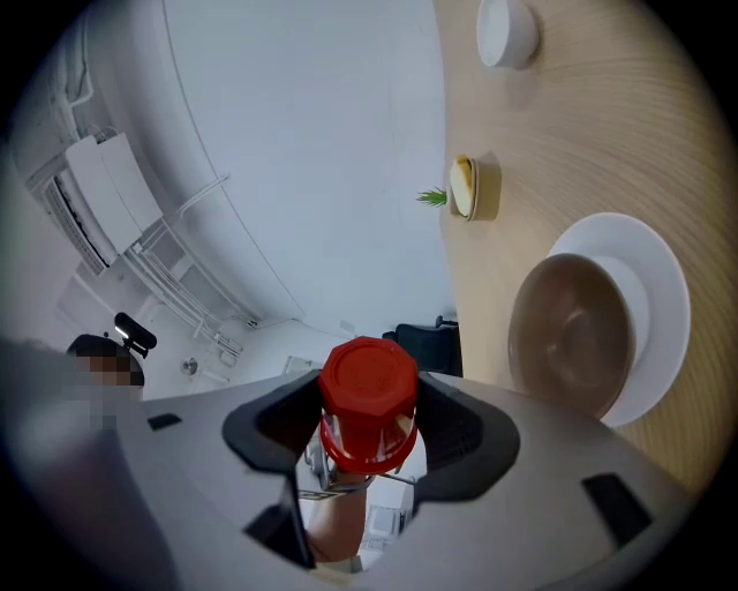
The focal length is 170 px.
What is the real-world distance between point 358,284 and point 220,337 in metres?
2.027

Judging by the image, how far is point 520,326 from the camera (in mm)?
123

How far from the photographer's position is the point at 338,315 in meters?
1.934

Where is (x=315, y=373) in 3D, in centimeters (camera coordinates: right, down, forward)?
(-3.3, 5.2, 9.9)

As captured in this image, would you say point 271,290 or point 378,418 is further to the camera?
point 271,290

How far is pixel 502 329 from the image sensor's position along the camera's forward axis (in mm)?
230

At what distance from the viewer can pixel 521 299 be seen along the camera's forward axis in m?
0.121

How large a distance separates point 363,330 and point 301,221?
141.9cm

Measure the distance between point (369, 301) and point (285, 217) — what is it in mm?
998

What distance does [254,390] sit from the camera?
0.220ft

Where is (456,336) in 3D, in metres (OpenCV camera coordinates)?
(0.804, 0.433, 1.467)

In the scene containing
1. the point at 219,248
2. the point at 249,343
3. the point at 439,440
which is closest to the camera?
the point at 439,440

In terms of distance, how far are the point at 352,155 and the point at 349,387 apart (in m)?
0.936

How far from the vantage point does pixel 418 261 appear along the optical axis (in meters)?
1.139

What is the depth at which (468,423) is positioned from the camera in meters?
0.056

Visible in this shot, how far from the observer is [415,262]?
114.9 centimetres

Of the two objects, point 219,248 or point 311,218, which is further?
point 219,248

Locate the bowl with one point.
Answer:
(571, 335)
